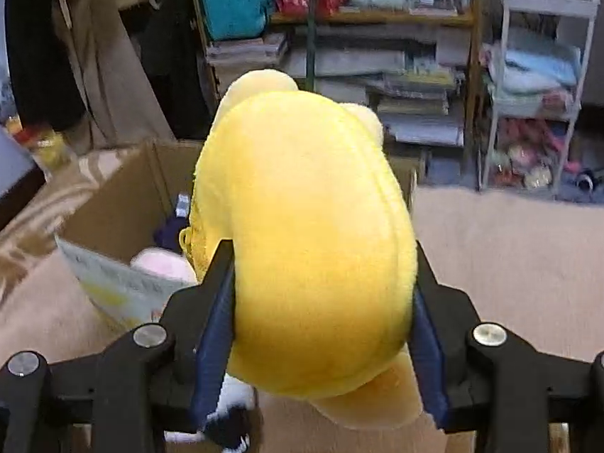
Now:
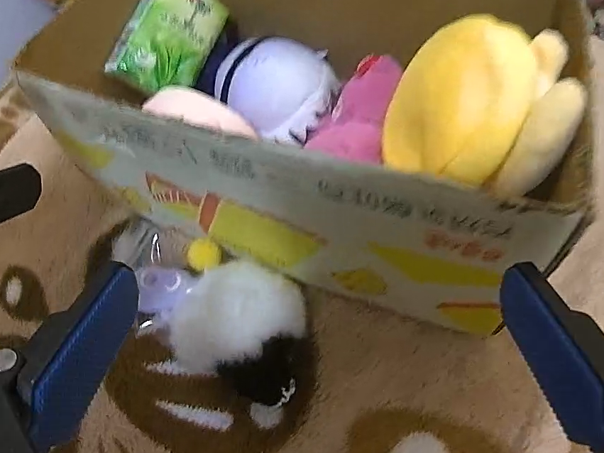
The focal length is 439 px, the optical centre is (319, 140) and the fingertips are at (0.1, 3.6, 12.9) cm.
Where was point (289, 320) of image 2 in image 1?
[244, 397]
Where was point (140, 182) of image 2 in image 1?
[145, 315]
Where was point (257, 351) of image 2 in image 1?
[225, 413]
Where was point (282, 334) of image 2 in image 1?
[239, 405]
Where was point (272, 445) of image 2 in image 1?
out of view
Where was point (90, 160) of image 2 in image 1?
[110, 302]
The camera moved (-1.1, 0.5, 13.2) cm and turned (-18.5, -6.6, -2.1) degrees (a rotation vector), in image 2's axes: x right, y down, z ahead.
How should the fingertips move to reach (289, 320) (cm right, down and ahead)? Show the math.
Match in image 1: (244, 397)
Lens distortion: too large to triangulate
Depth by eye ≈ 17.0 cm
Right of the camera ≈ -1.2 cm
Down from the camera ≈ 7.4 cm
Offset = (right, down, depth) − fingertips = (-1.2, 7.4, 17.0) − (0.1, 3.6, 12.9) = (-1.3, 3.8, 4.1) cm
Would the fingertips close on that exact spot? no
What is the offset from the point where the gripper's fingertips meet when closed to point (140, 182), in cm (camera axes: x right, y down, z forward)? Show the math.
Match in image 1: (145, 315)
Lens distortion: too large to triangulate
Depth by eye ≈ 19.0 cm
Right of the camera ≈ -8.3 cm
Down from the camera ≈ 1.9 cm
Offset = (right, down, depth) − fingertips = (-8.3, 1.9, 19.0) − (0.1, 3.6, 12.9) = (-8.4, -1.7, 6.1) cm
Would the fingertips close on that exact spot? no
